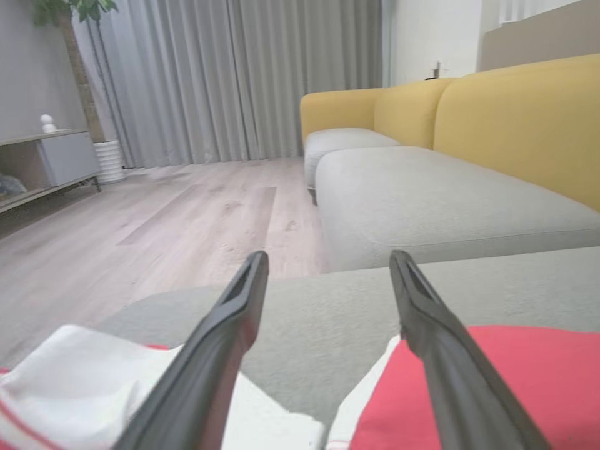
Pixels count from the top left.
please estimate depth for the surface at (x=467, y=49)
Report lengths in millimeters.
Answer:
I'd estimate 1665 mm.
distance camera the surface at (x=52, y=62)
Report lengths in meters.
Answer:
About 2.695 m.
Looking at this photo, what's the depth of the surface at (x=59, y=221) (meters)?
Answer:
2.003 m or so.
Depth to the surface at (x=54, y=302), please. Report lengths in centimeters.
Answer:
111.2 cm, roughly.
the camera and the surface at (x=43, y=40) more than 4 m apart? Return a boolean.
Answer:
false
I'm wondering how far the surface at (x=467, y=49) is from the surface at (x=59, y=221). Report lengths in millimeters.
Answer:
2662 mm
